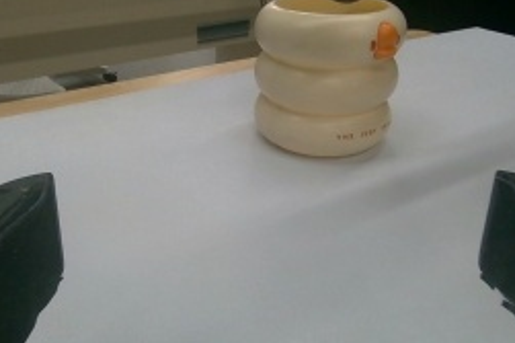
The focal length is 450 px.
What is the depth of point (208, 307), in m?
0.20
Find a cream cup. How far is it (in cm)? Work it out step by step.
Location: (327, 74)
Opposite edges: (255, 74), (397, 74)
Size in the image = 397 - 255 = 142 px
Physical size ≈ 9.4 cm
Depth = focal length * physical size / size in the image = 450 * 9.4 / 142 = 29.8 cm
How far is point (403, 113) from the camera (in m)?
0.38
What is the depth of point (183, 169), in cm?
30.3
